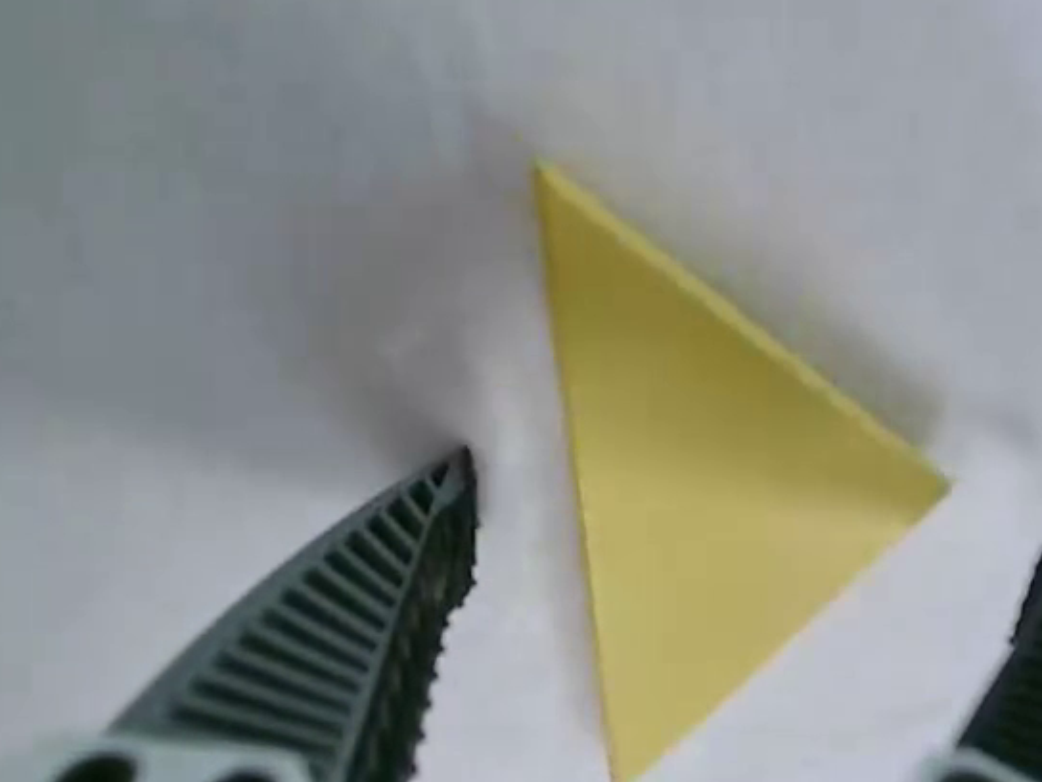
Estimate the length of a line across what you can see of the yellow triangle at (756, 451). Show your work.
Physical size ≈ 4.5 cm
Endpoints: (574, 475), (895, 434)
Apparent size = sqrt((895 - 574)^2 + (475 - 434)^2) = 324 px
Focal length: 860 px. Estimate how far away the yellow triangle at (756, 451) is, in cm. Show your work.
Distance from the camera = focal length * physical size / apparent size = 860 * 4.5 / 324 = 11.9 cm
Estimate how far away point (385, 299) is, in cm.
11.1
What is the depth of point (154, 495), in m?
0.12
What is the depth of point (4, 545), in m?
0.12
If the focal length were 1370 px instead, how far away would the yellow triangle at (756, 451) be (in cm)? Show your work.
Distance from the camera = focal length * physical size / apparent size = 1370 * 4.5 / 324 = 19.0 cm
